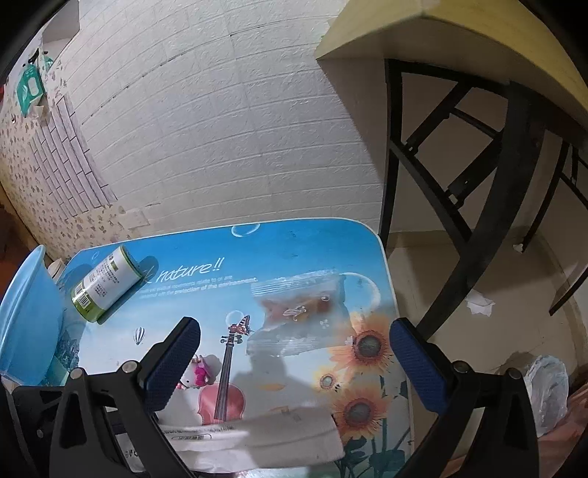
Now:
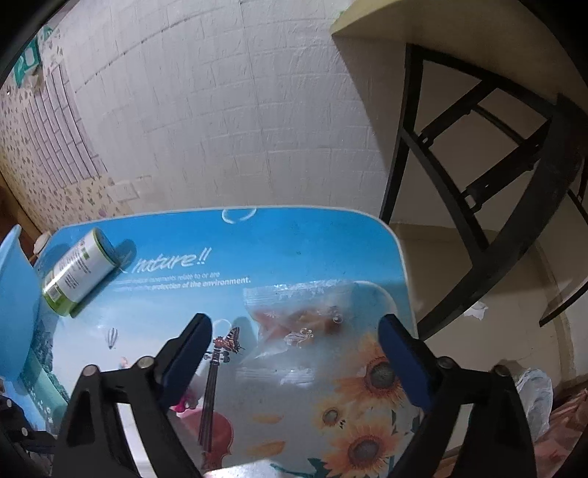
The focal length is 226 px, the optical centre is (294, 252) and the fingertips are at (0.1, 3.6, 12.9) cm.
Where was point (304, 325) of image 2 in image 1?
[299, 304]
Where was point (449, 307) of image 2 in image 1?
[447, 298]
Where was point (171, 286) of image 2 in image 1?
[191, 290]
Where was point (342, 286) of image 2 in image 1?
[330, 275]
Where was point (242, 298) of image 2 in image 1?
[250, 291]
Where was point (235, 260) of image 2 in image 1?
[245, 265]
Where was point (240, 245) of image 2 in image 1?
[247, 253]
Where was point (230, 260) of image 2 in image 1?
[241, 265]
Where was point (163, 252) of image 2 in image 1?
[183, 264]
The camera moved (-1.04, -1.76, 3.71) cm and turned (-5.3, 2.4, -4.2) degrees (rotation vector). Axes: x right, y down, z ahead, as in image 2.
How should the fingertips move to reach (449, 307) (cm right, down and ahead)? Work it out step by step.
Match in image 1: (447, 298)
Lens distortion: too large to triangulate
Depth by eye ≈ 26.5 cm
Right of the camera ≈ 22.6 cm
Down from the camera ≈ 8.1 cm
Offset = (right, down, depth) − fingertips = (22.6, 8.1, 26.5) − (0.1, 3.6, 12.9) = (22.5, 4.5, 13.6) cm
Between the fingers? no
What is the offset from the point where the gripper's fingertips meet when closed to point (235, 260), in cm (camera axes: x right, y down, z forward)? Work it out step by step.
Match in image 1: (245, 265)
Lens distortion: small
Corrected for the turn = (245, 265) rotated by (5.3, -2.4, 4.2) degrees = (235, 240)
Shift in y = 240 − 260 = -20 px
Pixels from centre = 240 − 252 = -12 px
Depth = (focal length × move down − pixels from centre × move ahead) / shift = (226 × (-1.76) − (-12) × 3.71) / (-20) = (-397.76 − (-44.52)) / (-20) = -353.24 / (-20) = 17.7 cm
Right of the camera = (x − centre x) × depth / focal length = (235 − 294) × 17.7 / 226 = -4.6 cm
Down from the camera = (y − centre y) × depth / focal length = (260 − 252) × 17.7 / 226 = 0.6 cm
Offset = (right, down, depth) − fingertips = (-4.6, 0.6, 17.7) − (0.1, 3.6, 12.9) = (-4.7, -3.0, 4.8) cm
Between the fingers? no
